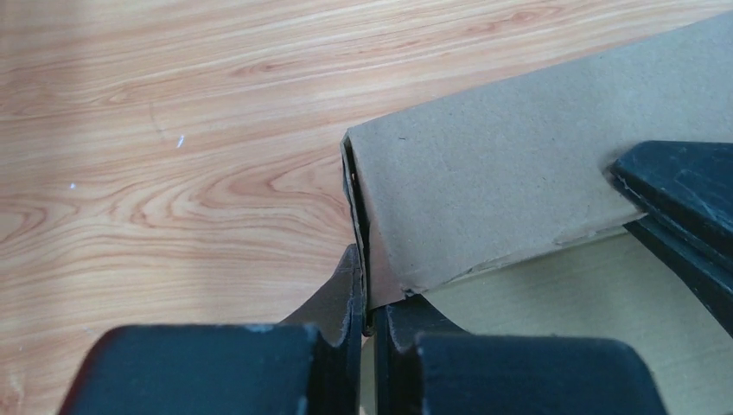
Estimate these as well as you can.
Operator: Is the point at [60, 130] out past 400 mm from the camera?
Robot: no
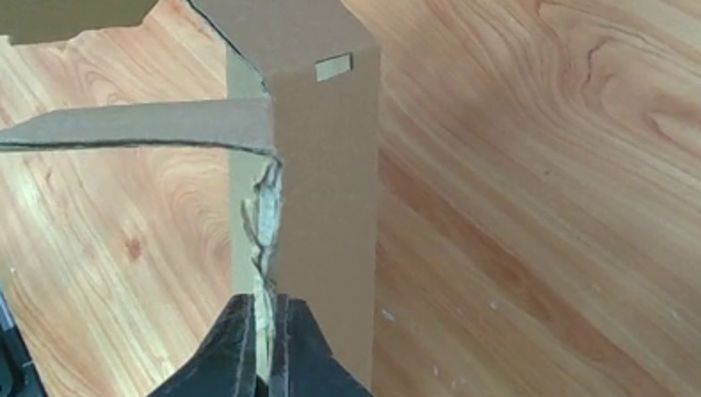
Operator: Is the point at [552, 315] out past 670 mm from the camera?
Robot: no
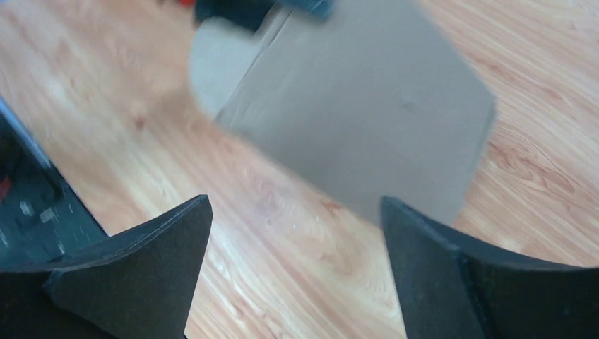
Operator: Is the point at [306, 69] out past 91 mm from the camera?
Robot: yes
